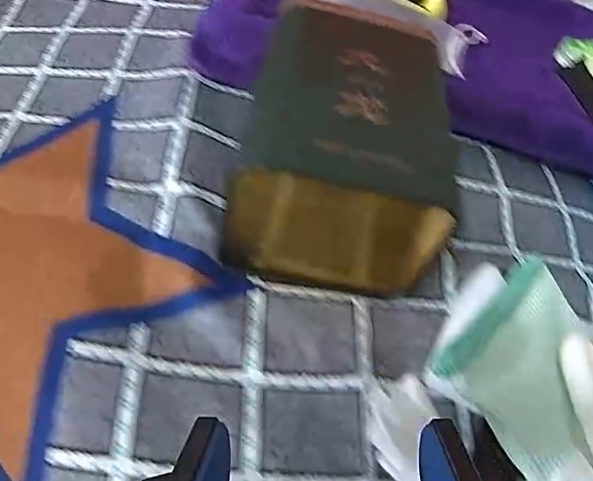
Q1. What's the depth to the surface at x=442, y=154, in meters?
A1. 0.187 m

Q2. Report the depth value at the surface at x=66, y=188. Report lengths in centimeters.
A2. 21.4 cm

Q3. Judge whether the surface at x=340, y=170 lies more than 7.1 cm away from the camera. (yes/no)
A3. yes

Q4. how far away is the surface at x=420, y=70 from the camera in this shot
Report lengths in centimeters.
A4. 21.6 cm

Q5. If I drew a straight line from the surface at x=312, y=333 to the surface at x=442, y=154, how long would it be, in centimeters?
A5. 8.3 cm

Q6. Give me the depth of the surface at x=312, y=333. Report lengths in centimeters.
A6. 20.1 cm

